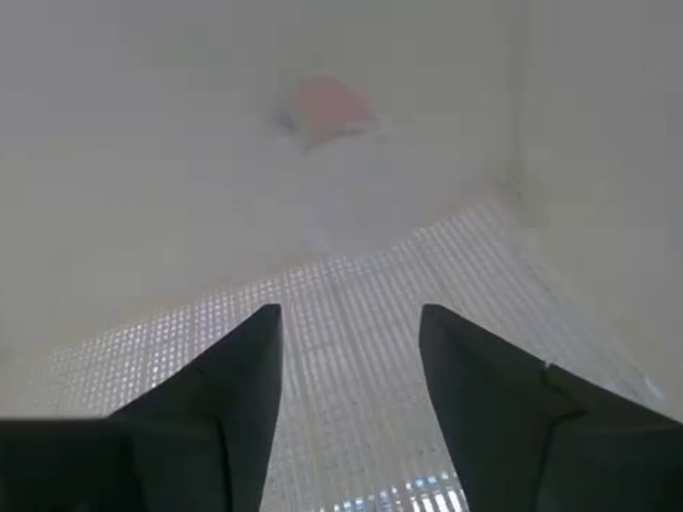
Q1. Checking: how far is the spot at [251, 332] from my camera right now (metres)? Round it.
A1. 0.10 m.

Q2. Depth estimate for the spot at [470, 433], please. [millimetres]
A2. 83 mm.

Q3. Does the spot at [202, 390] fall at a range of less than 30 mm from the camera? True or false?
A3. False.

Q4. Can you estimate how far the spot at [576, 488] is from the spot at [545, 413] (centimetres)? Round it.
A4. 1 cm.

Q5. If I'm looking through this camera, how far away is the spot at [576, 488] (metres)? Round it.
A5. 0.06 m.

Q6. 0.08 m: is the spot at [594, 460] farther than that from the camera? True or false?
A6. False.

